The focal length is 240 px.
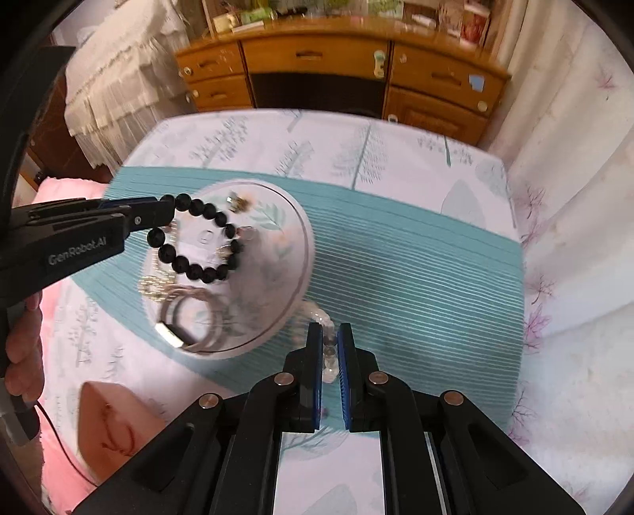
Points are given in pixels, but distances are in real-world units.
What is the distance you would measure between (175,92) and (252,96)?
0.437 meters

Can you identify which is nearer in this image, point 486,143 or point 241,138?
point 241,138

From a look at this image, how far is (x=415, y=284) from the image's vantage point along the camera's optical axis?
8.50 inches

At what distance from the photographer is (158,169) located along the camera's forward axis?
0.299m

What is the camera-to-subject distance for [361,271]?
0.223m

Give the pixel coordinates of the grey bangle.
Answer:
(190, 320)

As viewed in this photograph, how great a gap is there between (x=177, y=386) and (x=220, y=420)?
180 millimetres

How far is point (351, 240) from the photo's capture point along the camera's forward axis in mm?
234

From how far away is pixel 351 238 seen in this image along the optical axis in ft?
0.770

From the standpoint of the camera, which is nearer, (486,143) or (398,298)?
(398,298)

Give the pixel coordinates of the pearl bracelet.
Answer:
(327, 352)

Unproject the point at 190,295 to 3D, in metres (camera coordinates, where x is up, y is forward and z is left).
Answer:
(-0.023, 0.220, 0.140)

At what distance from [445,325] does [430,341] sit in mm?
21

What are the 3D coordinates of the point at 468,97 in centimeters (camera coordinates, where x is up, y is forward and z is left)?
(51.4, 48.0, -41.4)

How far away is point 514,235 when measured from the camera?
0.232 m

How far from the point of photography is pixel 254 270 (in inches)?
8.92

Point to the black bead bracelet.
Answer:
(197,241)

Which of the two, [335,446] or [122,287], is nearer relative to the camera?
[335,446]

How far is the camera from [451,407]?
0.206 feet

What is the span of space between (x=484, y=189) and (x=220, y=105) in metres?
1.048
